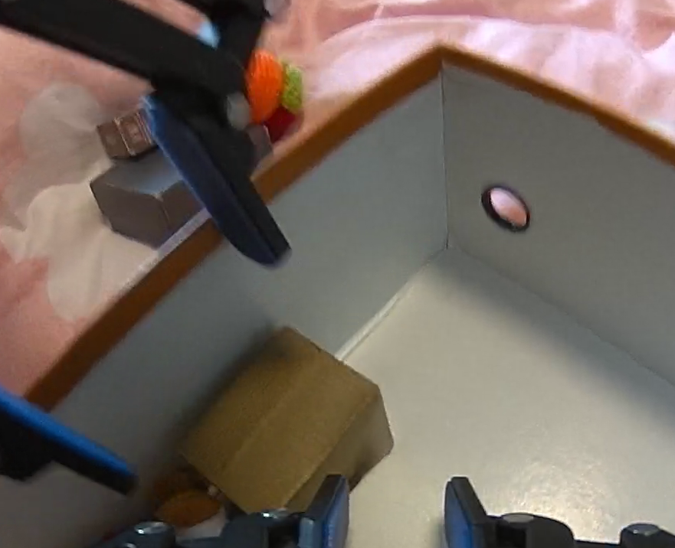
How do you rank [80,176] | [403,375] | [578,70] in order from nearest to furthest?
1. [403,375]
2. [578,70]
3. [80,176]

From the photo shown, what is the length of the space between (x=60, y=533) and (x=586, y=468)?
198 millimetres

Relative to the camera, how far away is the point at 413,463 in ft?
0.720

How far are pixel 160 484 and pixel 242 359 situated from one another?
0.057 metres

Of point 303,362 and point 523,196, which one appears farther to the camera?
point 523,196

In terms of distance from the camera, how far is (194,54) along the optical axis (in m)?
0.119

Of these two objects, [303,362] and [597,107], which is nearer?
[597,107]

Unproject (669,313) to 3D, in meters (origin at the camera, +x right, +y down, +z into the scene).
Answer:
(0.124, 0.012, 0.192)

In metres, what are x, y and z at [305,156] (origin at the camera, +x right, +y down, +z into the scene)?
(-0.010, -0.036, 0.173)

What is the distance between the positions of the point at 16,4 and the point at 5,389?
0.756 ft

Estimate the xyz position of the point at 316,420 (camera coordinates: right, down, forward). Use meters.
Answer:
(-0.007, 0.046, 0.180)

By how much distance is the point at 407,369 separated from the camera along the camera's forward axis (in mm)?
244

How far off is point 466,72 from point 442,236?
9.5cm

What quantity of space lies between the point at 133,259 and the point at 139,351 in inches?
5.71

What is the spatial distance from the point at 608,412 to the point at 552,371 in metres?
0.030

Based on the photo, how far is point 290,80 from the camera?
0.982ft

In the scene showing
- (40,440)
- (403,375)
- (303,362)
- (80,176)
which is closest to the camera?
(40,440)

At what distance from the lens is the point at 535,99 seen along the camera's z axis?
176 millimetres

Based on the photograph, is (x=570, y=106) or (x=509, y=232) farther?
(x=509, y=232)

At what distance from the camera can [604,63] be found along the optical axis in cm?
28.1

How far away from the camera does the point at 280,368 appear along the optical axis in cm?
19.4

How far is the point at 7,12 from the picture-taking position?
84mm

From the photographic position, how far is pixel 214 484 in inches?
6.83
